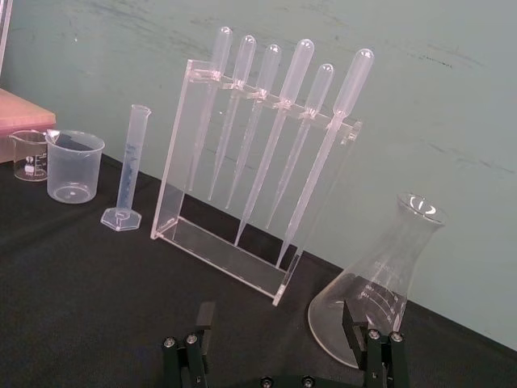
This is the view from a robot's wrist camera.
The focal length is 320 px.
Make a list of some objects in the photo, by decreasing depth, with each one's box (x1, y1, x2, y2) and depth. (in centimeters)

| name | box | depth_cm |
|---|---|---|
| clear acrylic pipette rack | [151, 53, 362, 306] | 42.0 |
| pink box | [0, 89, 56, 162] | 38.0 |
| plastic transfer pipette | [101, 105, 151, 231] | 34.9 |
| clear plastic beaker | [9, 130, 47, 182] | 34.8 |
| clear plastic beaker | [45, 131, 105, 204] | 32.2 |
| plastic transfer pipette | [188, 27, 233, 191] | 26.8 |
| plastic transfer pipette | [208, 35, 256, 200] | 26.6 |
| plastic transfer pipette | [266, 64, 334, 229] | 26.1 |
| glass conical flask | [308, 193, 445, 368] | 25.9 |
| plastic transfer pipette | [225, 44, 281, 209] | 25.9 |
| plastic transfer pipette | [235, 39, 314, 246] | 25.0 |
| plastic transfer pipette | [276, 48, 374, 267] | 23.9 |

